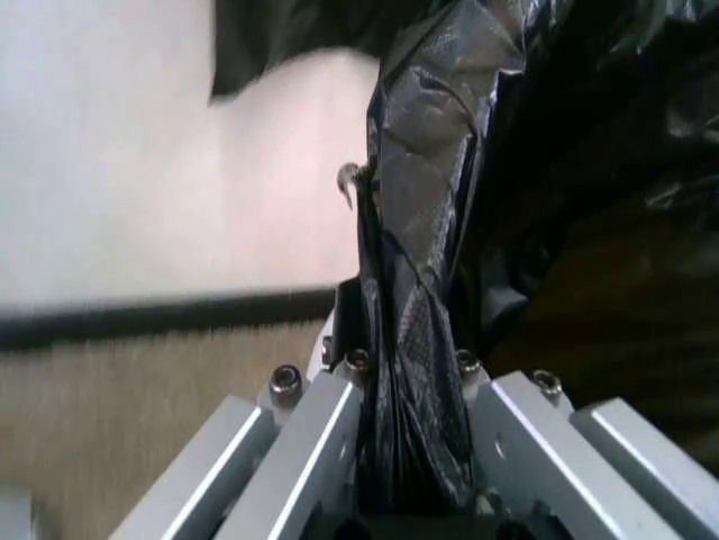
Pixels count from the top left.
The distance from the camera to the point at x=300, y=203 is 0.455m.
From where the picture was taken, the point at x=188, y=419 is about 0.423m away.
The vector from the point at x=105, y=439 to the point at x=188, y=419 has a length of 0.082m.
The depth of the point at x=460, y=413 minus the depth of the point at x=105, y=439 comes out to -0.298m.
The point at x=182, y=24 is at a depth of 0.306m.
